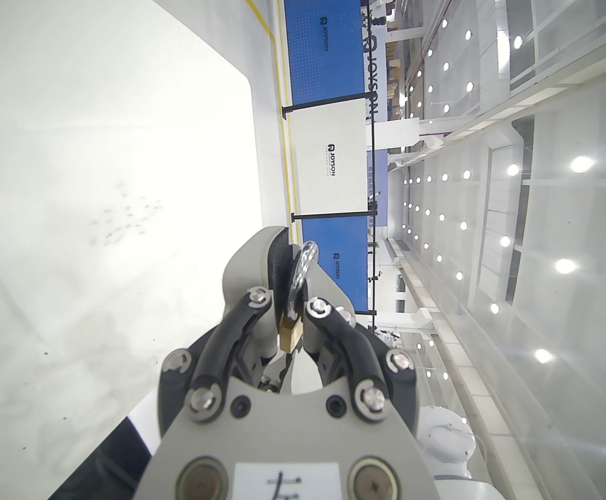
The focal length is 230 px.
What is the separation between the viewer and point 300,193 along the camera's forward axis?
3.18 metres

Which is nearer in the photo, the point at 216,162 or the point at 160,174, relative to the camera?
the point at 160,174

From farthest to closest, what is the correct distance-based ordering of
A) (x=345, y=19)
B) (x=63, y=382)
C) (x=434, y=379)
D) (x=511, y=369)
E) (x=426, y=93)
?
(x=426, y=93), (x=434, y=379), (x=511, y=369), (x=345, y=19), (x=63, y=382)

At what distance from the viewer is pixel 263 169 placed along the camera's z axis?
2.48 meters

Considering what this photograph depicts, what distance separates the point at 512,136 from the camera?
5916 millimetres

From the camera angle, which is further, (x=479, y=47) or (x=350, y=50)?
(x=479, y=47)

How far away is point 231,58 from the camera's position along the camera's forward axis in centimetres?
177.6

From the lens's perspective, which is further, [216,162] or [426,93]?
[426,93]

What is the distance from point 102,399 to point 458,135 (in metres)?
9.62

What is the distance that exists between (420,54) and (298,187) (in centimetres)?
962.0

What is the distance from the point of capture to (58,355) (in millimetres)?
227

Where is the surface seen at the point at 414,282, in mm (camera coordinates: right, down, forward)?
(5127, 1374, 9493)

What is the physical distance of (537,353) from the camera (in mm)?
5415

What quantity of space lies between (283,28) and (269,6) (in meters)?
0.27

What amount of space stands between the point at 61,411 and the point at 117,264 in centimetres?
17.8

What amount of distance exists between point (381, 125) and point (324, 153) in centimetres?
609.3

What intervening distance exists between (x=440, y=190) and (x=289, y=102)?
8.51 m

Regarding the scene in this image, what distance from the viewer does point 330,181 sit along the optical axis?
9.838ft

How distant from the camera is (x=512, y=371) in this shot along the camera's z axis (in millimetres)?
5976

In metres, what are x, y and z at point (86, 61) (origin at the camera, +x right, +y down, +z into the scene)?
(-0.243, -0.220, 0.234)

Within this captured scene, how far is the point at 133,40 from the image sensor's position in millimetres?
286

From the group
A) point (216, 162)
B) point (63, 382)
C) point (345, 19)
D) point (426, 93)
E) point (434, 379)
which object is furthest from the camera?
point (426, 93)

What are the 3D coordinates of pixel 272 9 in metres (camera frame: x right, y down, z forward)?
(-0.261, -2.892, 2.521)
